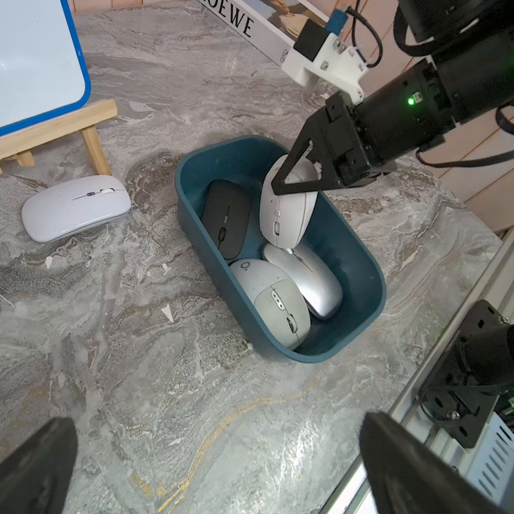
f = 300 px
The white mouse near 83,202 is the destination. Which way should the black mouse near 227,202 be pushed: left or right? left
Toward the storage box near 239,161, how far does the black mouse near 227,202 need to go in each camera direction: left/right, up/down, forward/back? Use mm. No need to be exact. right: 16 mm, up: 53 mm, forward: 21 mm
